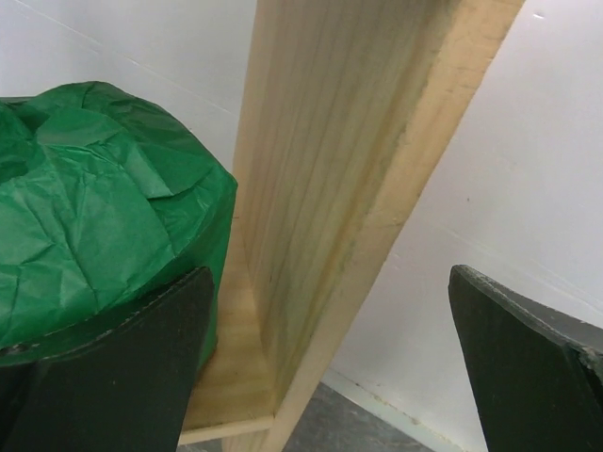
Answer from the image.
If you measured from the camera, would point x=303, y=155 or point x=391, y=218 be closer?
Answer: Point x=391, y=218.
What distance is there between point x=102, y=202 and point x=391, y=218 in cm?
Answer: About 8 cm.
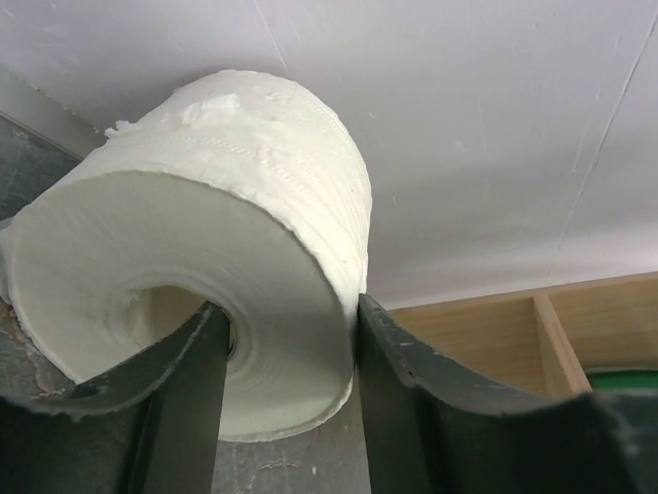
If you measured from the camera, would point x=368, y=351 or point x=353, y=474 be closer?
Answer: Point x=368, y=351.
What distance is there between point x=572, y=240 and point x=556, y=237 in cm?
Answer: About 3 cm.
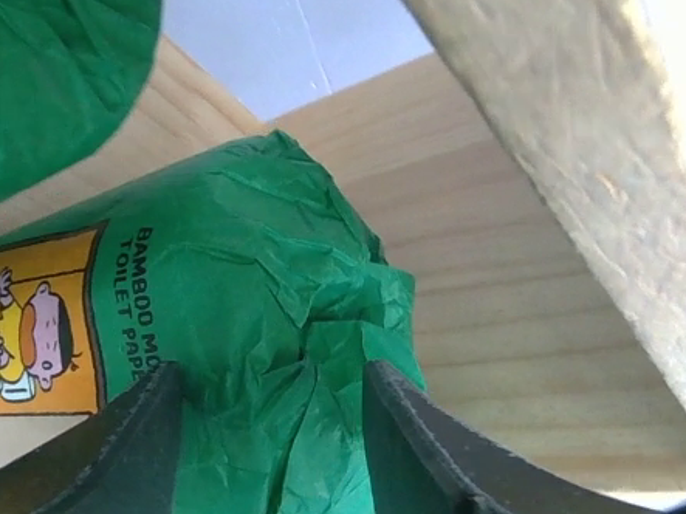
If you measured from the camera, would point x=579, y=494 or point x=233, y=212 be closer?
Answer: Point x=579, y=494.
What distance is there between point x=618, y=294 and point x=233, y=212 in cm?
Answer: About 8 cm.
